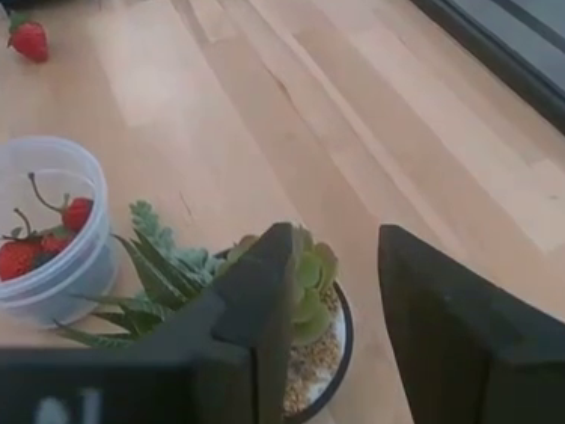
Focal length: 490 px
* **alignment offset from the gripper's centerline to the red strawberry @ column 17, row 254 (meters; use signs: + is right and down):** (-0.19, 0.11)
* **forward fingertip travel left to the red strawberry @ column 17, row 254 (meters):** 0.18
